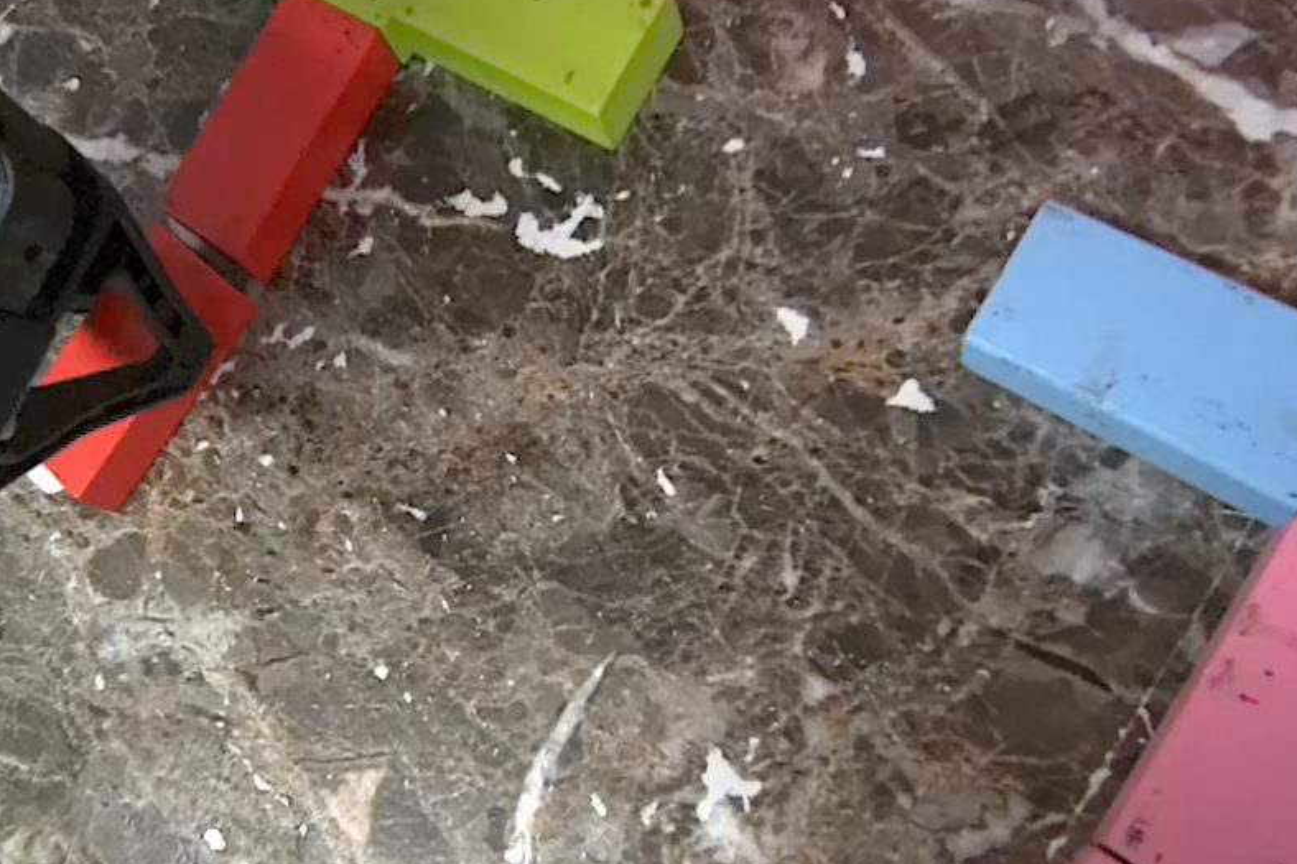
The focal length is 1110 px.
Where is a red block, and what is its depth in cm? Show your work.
Position in the image: (311, 81)
Opposite edges: (212, 246), (350, 17)
Size in the image = √((350 − 212)² + (246 − 17)²) = 267 px
Real size ≈ 6.0 cm
Distance = focal length × real size ÷ size in the image = 1110 × 6.0 ÷ 267 = 24.9 cm
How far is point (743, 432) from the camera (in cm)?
22.8
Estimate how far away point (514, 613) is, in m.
0.237
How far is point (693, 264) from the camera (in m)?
0.239
